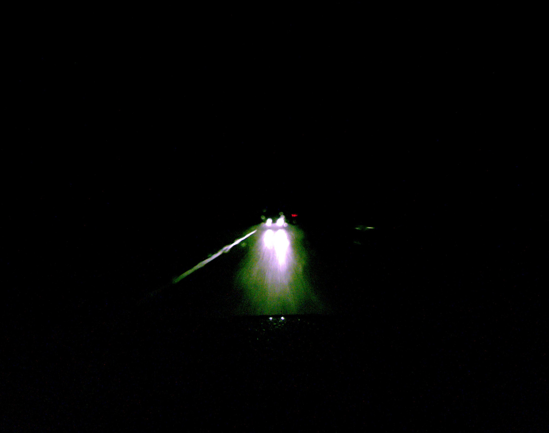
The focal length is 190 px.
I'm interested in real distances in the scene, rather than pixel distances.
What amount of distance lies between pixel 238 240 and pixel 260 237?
2957mm

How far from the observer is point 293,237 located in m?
14.8

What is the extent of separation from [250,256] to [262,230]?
1503cm

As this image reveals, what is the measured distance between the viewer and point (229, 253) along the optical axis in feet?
29.9

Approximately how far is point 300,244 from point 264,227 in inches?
732

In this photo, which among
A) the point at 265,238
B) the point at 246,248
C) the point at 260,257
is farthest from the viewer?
the point at 265,238

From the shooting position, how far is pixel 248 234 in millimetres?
17567

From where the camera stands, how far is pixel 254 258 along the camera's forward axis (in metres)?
7.76

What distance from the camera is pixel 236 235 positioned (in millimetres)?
17190

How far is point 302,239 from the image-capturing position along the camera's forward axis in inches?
525

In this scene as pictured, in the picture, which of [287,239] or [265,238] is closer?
[287,239]

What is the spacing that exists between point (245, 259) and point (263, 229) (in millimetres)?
16401

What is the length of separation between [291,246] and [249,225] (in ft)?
76.1

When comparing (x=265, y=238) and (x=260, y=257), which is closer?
(x=260, y=257)

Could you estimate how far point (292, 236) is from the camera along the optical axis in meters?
15.2

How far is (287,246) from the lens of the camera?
10.5 m

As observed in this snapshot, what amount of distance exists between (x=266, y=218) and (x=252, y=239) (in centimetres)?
4199

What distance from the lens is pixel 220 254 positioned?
28.0 ft

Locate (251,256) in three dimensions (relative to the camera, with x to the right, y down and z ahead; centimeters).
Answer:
(-104, 164, 843)

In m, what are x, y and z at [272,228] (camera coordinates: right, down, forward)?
(-0.42, 1.30, 25.59)

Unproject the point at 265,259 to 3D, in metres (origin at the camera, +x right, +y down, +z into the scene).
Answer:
(-0.41, 1.62, 7.65)

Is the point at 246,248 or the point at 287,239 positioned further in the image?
the point at 287,239

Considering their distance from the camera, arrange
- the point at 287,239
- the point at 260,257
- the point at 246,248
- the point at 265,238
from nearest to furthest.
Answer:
the point at 260,257
the point at 246,248
the point at 287,239
the point at 265,238
